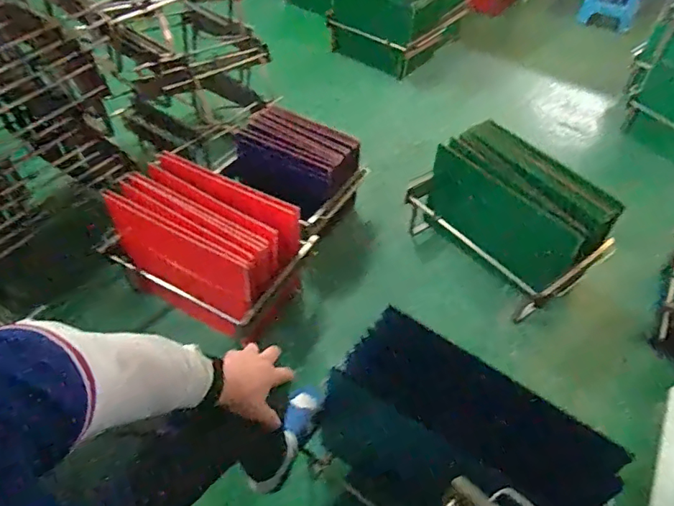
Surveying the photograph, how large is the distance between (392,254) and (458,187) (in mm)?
400

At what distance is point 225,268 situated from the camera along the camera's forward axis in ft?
5.525

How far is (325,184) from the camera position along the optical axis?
1896 mm

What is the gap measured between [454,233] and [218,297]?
3.215 ft

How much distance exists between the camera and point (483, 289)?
195.7 cm

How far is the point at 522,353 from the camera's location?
1857 mm

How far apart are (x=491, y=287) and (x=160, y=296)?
123.1 cm

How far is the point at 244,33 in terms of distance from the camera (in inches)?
92.48

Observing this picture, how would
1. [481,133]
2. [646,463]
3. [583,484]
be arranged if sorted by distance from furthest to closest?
[481,133]
[646,463]
[583,484]

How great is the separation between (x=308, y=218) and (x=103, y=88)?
2.767 feet

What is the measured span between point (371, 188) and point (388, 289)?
1.467ft

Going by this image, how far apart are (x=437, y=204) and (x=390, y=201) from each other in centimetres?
21.8

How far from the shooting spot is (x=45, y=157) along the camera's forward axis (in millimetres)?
1731

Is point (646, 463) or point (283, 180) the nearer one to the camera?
point (646, 463)

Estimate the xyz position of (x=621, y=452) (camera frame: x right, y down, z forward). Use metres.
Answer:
(0.636, 0.445, 1.106)

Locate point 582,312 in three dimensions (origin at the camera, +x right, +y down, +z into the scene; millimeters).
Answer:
(1001, 242, 2021)

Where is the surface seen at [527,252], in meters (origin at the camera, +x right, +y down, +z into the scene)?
(0.710, -0.001, 1.842)

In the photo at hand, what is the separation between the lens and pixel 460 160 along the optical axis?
6.505ft

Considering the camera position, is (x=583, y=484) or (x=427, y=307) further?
(x=427, y=307)

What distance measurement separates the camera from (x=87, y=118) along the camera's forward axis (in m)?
1.723

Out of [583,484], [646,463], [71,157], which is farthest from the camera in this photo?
[71,157]

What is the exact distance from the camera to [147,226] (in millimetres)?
1705

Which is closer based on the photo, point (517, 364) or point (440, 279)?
point (517, 364)
